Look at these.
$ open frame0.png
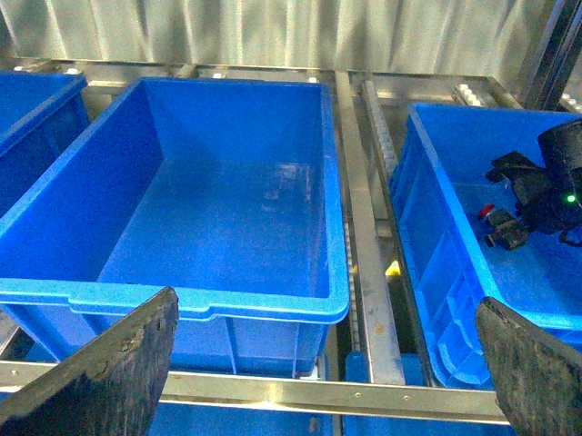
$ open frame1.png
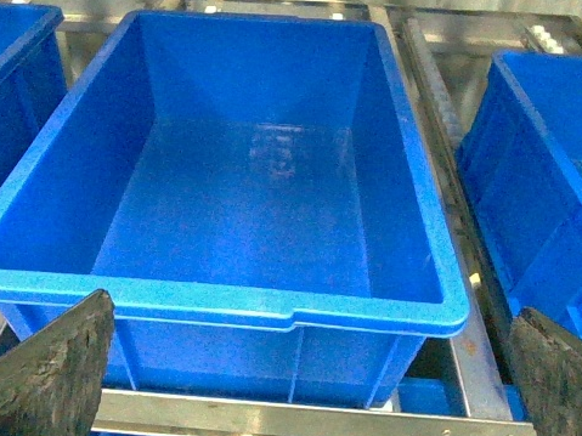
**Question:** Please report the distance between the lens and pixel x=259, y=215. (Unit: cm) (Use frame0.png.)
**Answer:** From the lens, pixel x=259, y=215 is about 64.5 centimeters away.

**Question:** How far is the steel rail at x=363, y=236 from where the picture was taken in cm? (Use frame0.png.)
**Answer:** From the lens, the steel rail at x=363, y=236 is about 54.1 centimeters away.

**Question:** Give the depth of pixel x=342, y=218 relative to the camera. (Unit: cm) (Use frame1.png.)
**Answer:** The distance between the lens and pixel x=342, y=218 is 61.9 centimeters.

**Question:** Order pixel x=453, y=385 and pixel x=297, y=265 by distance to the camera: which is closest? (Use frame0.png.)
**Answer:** In the depth comparison of pixel x=453, y=385 and pixel x=297, y=265, the closer one is pixel x=453, y=385.

